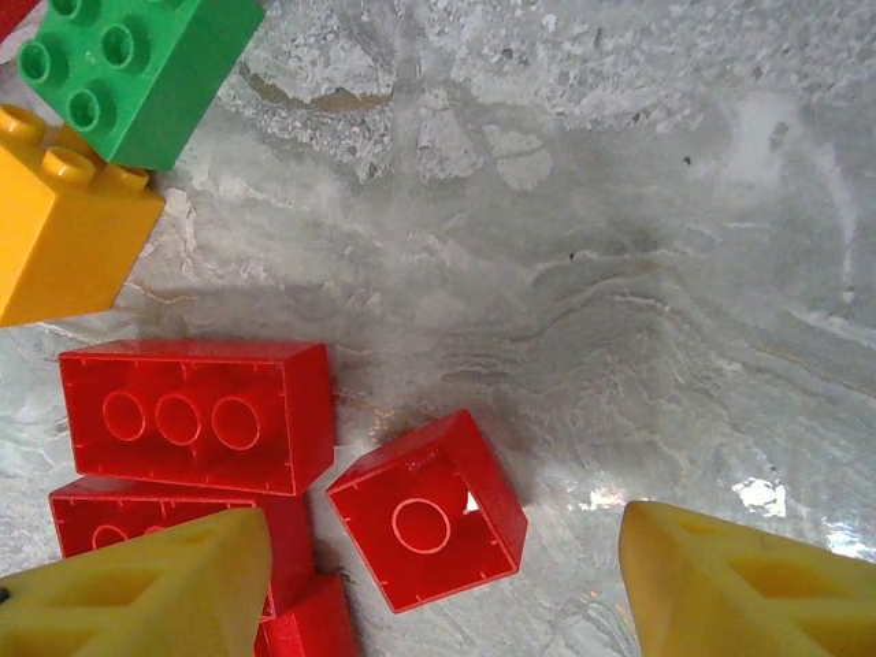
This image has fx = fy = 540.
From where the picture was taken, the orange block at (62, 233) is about 4.7 in away.
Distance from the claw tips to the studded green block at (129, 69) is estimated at 4.5 in.
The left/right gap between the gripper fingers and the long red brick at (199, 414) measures 2.2 in left.
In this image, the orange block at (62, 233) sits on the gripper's left.
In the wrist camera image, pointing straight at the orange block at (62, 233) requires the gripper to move up.
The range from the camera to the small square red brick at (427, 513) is 4.5 in.
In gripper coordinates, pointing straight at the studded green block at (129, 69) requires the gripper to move up.
